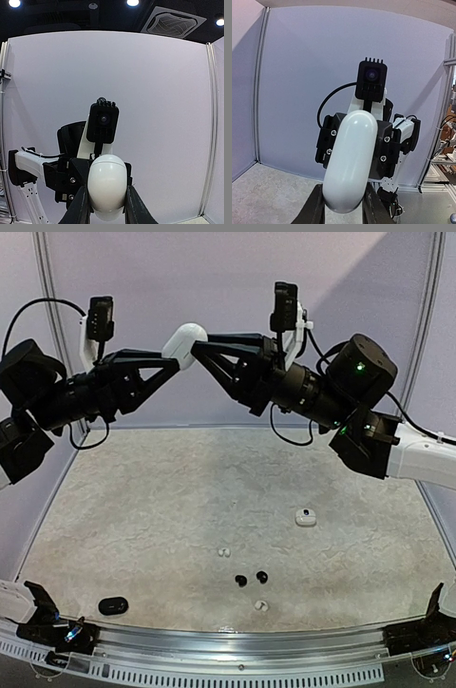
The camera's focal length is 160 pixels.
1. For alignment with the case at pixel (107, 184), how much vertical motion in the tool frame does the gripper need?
Up: 1.9 cm
